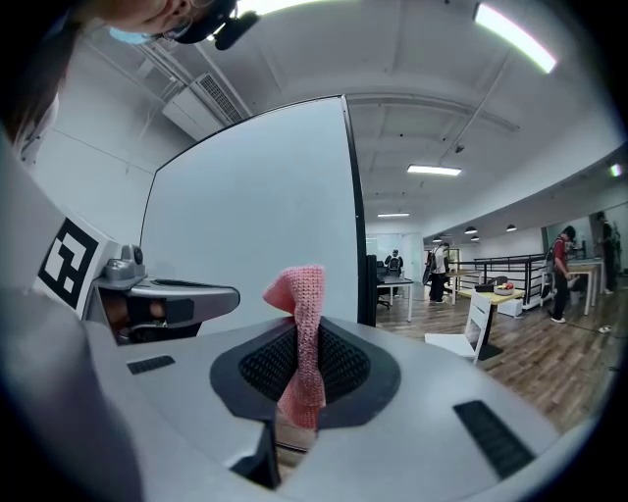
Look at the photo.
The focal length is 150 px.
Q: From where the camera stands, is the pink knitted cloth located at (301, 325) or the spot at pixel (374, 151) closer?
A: The pink knitted cloth located at (301, 325)
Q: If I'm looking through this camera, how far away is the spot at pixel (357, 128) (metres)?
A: 2.245 m
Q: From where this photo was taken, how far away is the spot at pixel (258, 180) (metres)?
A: 0.412 m
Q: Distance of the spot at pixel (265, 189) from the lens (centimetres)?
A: 40.4 cm
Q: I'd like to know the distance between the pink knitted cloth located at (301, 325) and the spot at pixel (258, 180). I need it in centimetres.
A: 43.7 cm
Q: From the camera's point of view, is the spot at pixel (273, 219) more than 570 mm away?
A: No
